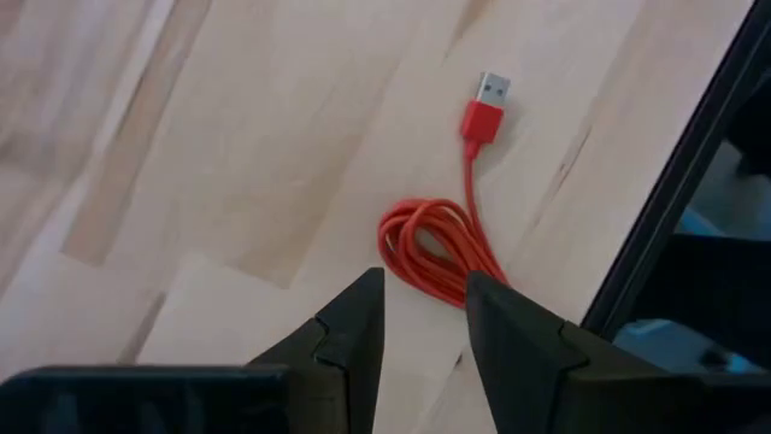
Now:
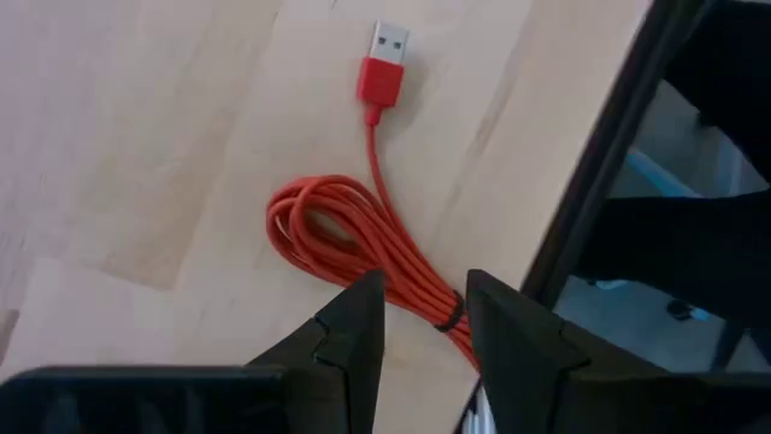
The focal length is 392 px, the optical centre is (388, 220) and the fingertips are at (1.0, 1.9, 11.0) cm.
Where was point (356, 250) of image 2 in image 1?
[452, 266]
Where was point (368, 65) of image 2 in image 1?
[474, 108]
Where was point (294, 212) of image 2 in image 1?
[406, 228]
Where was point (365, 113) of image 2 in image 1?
[465, 148]
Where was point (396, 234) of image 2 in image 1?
[485, 254]
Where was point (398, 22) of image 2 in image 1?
[502, 72]
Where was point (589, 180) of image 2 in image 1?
[657, 217]
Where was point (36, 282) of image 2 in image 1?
[181, 274]
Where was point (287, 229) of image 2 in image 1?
[395, 244]
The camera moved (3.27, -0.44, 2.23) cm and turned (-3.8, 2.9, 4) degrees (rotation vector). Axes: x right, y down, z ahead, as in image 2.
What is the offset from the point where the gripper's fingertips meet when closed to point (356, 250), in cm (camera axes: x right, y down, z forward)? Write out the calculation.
In image 1: (452, 266)
Lens distortion: small
With the camera's turn undone = (452, 266) rotated by (3.8, -2.9, -4) degrees = (434, 236)
Disparity in x = 434 - 356 = 78 px
Pixels from centre = 434 - 388 = 46 px
Depth = (focal length * move right - pixels from centre * move ahead) / disparity = (392 * 3.27 - 46 * 2.23) / 78 = (1281.84 - 102.58) / 78 = 1179.26 / 78 = 15.1 cm
Right of the camera = (x - centre x) * depth / focal length = (356 - 388) * 15.1 / 392 = -1.2 cm
Down from the camera = (y - centre y) * depth / focal length = (250 - 220) * 15.1 / 392 = 1.2 cm
Offset = (right, down, depth) - fingertips = (-1.2, 1.2, 15.1) - (1.0, 1.9, 11.0) = (-2.2, -0.7, 4.1) cm
Between the fingers? no
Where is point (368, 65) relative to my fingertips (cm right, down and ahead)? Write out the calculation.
In image 1: (474, 108)
Lens distortion: small
With the camera's turn undone = (474, 108) rotated by (3.8, -2.9, -4) degrees = (446, 75)
Disparity in x = 446 - 368 = 78 px
Pixels from centre = 446 - 388 = 58 px
Depth = (focal length * move right - pixels from centre * move ahead) / disparity = (392 * 3.27 - 58 * 2.23) / 78 = (1281.84 - 129.34) / 78 = 1152.5 / 78 = 14.8 cm
Right of the camera = (x - centre x) * depth / focal length = (368 - 388) * 14.8 / 392 = -0.8 cm
Down from the camera = (y - centre y) * depth / focal length = (65 - 220) * 14.8 / 392 = -5.9 cm
Offset = (right, down, depth) - fingertips = (-0.8, -5.9, 14.8) - (1.0, 1.9, 11.0) = (-1.8, -7.8, 3.8) cm
Between the fingers? no
